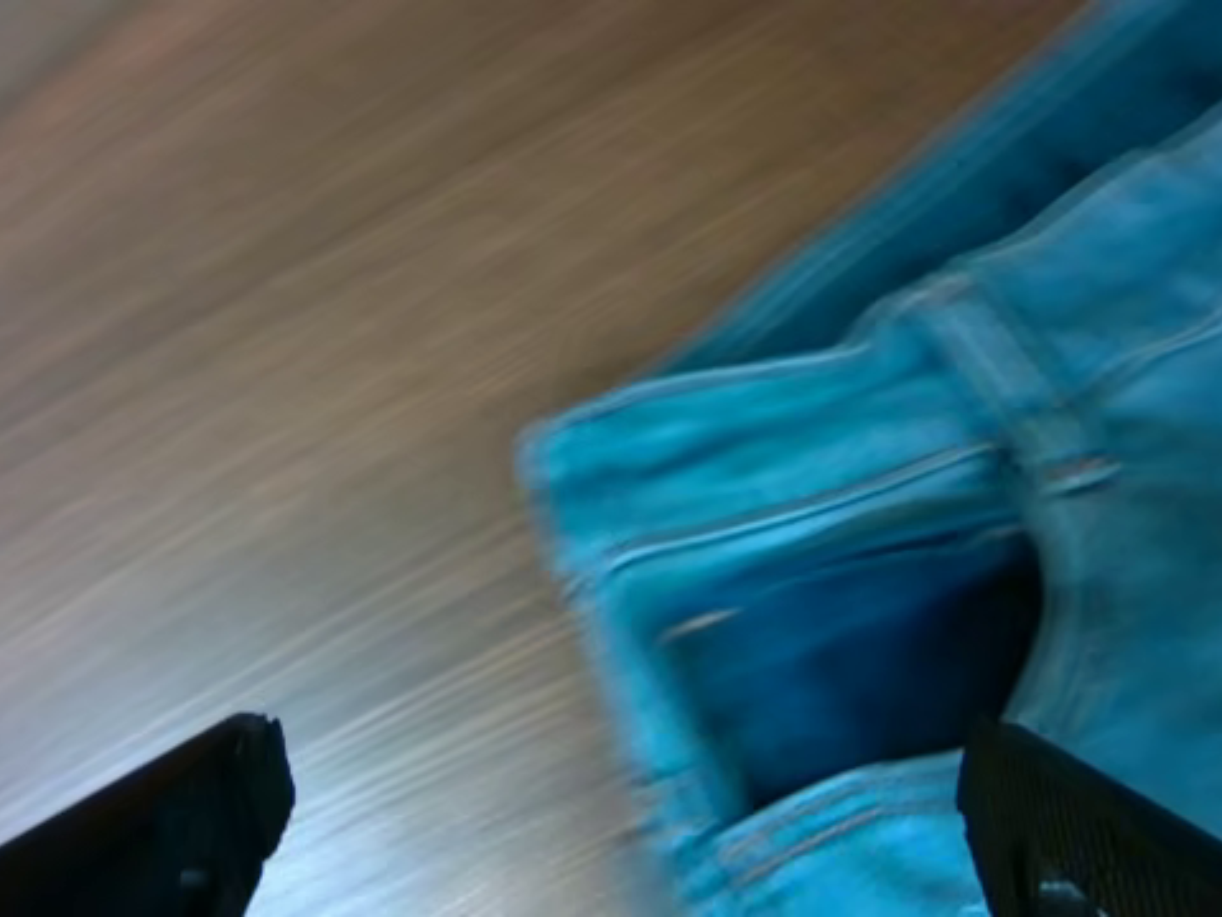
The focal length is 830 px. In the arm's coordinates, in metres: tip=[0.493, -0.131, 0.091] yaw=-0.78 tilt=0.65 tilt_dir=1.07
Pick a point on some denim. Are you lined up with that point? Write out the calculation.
Denim: at (1034, 492)
Going straight down, the gripper lands at: (696, 702)
Gap right in the picture: about 0.064 m
Gap up in the picture: about 0.039 m
Picture right, in the arm's axes = (cos(yaw), sin(yaw)) = (cos(-0.78), sin(-0.78)) = (0.711, -0.703)
Picture up, in the arm's axes = (-sin(yaw), cos(yaw)) = (0.703, 0.711)
Move = gap right * picture right + gap up * picture up = 0.064 * (0.711, -0.703) + 0.039 * (0.703, 0.711) = (0.073, -0.017) m
Target = tip + move = (0.493, -0.131) + (0.073, -0.017) = (0.566, -0.148) m
Distance to move = sqrt(0.073^2 + (-0.017)^2) = 0.075 m
Lined up (within 0.02 m)? 0.075 >= 0.02, so no
